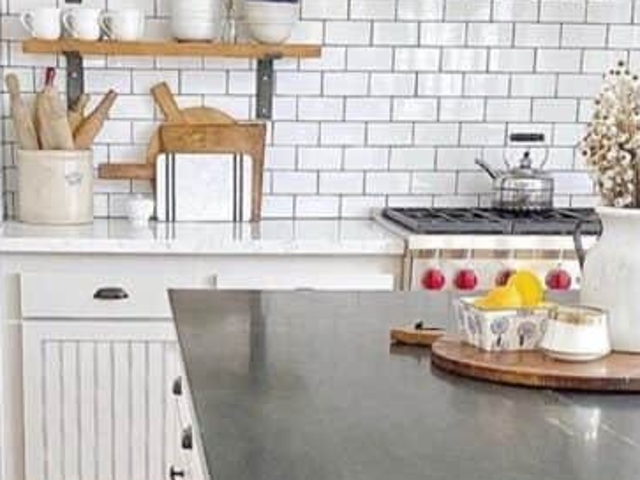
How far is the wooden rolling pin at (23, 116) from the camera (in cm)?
464.8
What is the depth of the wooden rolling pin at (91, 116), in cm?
466.8
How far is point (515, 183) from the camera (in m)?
4.750
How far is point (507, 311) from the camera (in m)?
2.490
